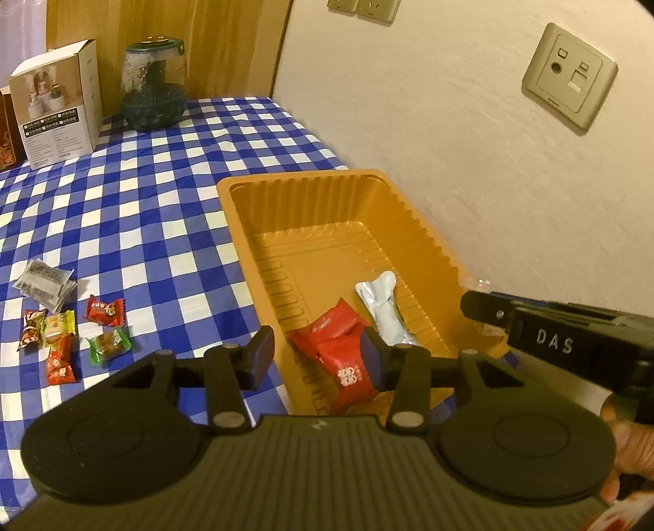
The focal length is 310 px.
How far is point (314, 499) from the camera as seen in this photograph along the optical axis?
39 millimetres

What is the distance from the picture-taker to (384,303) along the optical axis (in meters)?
0.295

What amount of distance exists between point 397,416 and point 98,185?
46.7 cm

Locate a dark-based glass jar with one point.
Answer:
(153, 82)

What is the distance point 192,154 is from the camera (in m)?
0.441

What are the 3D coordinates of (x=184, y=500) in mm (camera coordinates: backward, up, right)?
(-35, -41, -22)

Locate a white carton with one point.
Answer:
(57,106)

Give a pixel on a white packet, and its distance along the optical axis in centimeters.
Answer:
(384, 306), 29.2 centimeters

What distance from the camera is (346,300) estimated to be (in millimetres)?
321

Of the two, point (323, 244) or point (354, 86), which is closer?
point (323, 244)

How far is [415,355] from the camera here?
0.301ft

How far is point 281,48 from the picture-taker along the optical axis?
58.1 centimetres

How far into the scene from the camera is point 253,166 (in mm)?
450

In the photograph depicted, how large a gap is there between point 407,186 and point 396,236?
0.317 feet

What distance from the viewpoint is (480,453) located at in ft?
0.146

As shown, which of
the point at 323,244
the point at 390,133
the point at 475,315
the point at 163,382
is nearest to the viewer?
the point at 163,382

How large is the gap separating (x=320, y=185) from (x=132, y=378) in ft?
1.024

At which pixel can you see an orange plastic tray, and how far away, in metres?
[327, 196], 0.369 metres

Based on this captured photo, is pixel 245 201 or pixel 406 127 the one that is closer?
pixel 245 201

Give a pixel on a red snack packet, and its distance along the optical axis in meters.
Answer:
(339, 343), 0.249 meters

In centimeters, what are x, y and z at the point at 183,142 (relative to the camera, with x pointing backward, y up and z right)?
(-45.8, 19.6, -22.9)

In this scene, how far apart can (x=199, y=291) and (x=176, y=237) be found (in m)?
0.081
